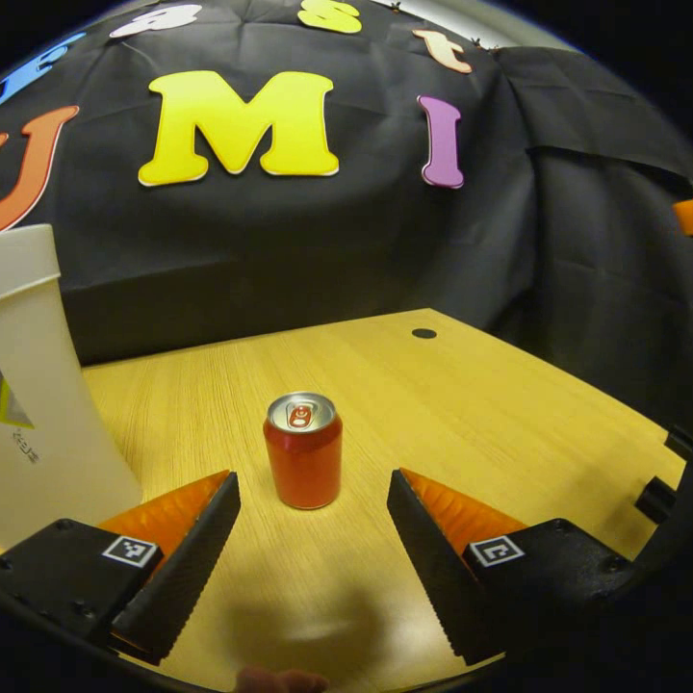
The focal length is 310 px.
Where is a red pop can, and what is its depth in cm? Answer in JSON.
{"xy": [303, 426], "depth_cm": 20.2}
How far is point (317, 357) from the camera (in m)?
0.502
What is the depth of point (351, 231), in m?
0.535
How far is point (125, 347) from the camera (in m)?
0.485
